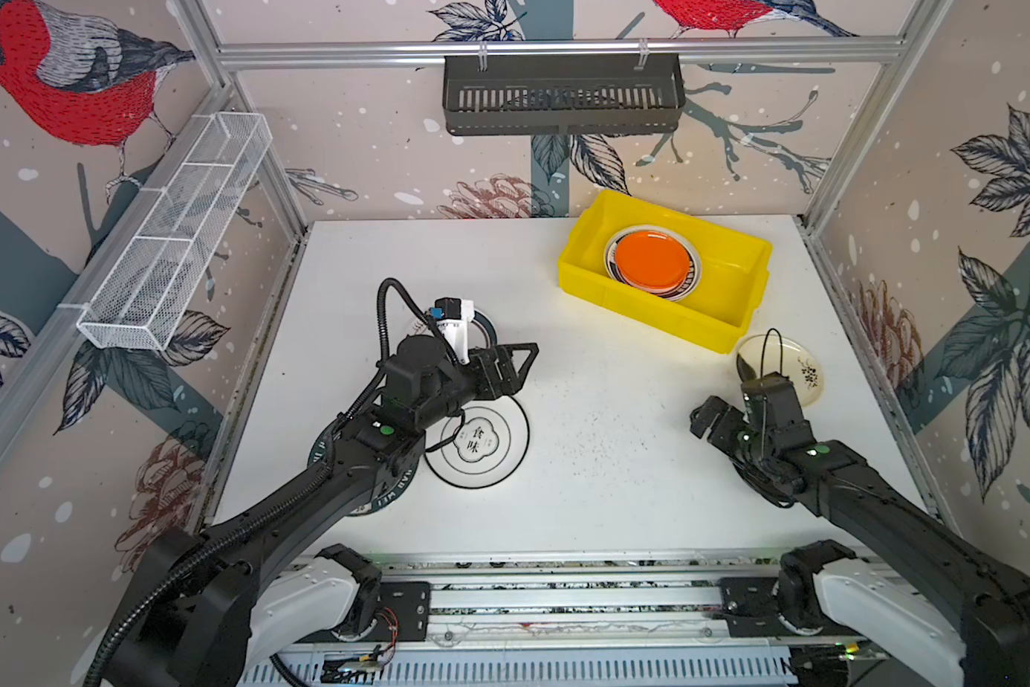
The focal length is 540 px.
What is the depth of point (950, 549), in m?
0.48
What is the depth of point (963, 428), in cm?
84.1
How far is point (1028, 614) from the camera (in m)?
0.44
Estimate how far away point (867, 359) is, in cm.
107.0
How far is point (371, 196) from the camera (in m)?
1.24
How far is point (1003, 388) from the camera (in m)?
0.76
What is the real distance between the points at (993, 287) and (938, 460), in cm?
32.1
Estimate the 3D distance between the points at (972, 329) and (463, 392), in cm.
76.9
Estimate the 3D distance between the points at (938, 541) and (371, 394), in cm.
58.7
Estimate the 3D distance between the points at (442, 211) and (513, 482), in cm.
65.6
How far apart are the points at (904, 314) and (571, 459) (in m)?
0.65
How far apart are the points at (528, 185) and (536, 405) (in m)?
0.52
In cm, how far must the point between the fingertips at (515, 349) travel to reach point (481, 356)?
11.0
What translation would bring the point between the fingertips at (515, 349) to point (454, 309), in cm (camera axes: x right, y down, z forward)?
-8.2, -6.5, -6.9
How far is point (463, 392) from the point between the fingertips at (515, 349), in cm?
12.9
